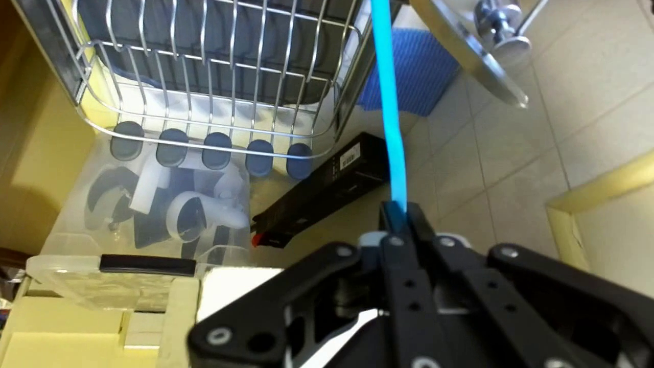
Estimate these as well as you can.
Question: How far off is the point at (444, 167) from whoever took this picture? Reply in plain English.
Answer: The z-distance from the camera to the point at (444, 167) is 553 millimetres.

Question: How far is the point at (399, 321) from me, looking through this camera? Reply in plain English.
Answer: The z-distance from the camera to the point at (399, 321) is 82 millimetres.

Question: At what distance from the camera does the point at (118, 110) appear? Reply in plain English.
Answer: The z-distance from the camera to the point at (118, 110) is 523 millimetres.

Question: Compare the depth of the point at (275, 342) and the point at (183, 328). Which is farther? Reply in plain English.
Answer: Depth comparison of the point at (275, 342) and the point at (183, 328): the farther is the point at (183, 328).

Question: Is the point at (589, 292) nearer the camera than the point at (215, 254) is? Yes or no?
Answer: Yes.

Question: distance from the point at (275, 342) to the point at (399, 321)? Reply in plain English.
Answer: Going straight from the point at (275, 342) to the point at (399, 321) covers 29 millimetres.

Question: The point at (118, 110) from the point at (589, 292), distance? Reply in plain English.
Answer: The distance from the point at (118, 110) to the point at (589, 292) is 573 millimetres.

